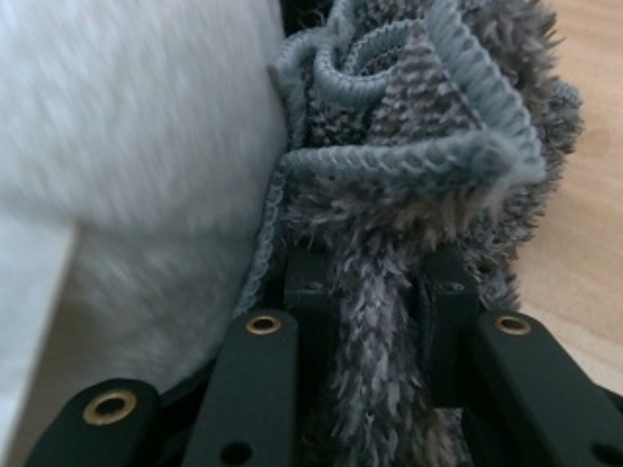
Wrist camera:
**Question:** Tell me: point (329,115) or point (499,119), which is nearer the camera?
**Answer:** point (499,119)

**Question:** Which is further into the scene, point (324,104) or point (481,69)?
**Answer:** point (324,104)

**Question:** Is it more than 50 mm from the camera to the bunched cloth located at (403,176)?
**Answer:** Yes.

